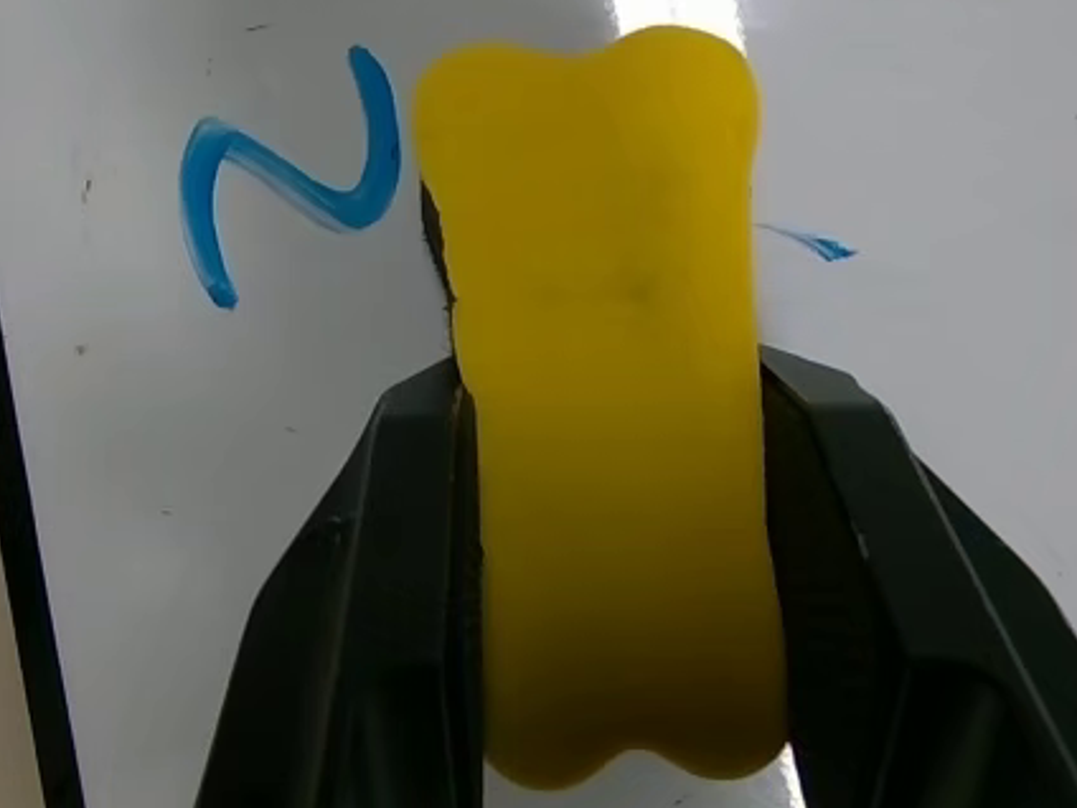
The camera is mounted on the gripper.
[request] I'd like the real length of the small yellow eraser block, please. A rough figure will do.
[reply] 6 centimeters
[request] I'd like to know the width of the small yellow eraser block. A rough figure will do.
[reply] 2 centimeters
[request] Depth of the small yellow eraser block from the viewer? A rough figure will do.
[reply] 9 centimeters
